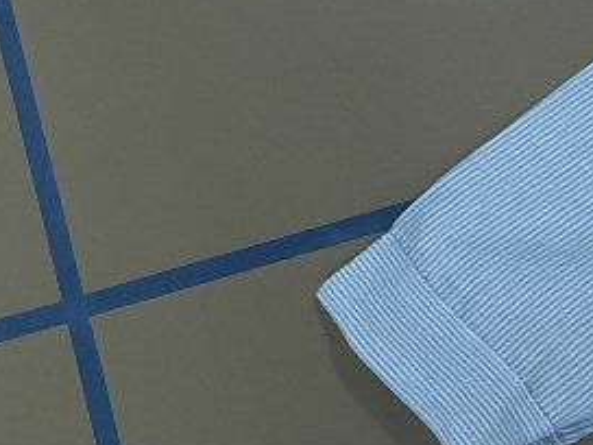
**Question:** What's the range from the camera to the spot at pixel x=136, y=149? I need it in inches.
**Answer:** 18.0 in

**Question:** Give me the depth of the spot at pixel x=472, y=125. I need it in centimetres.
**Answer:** 46.5 cm

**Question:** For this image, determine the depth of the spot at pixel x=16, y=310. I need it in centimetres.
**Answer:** 44.6 cm

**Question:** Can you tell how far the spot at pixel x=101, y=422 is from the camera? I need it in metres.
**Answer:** 0.442 m

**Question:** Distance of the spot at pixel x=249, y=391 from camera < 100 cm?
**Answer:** Yes

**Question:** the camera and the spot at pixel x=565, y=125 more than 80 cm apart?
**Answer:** No

